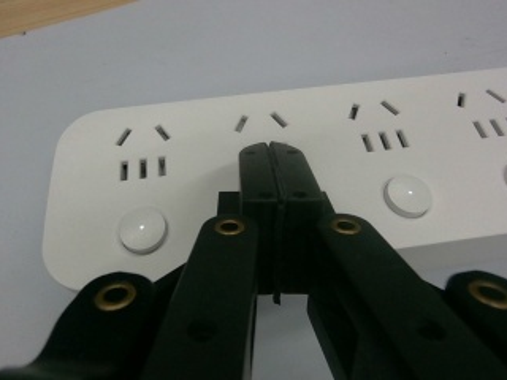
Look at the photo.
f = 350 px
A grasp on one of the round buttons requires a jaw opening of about 1.4 centimeters.
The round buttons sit 10.2 centimeters from the camera.
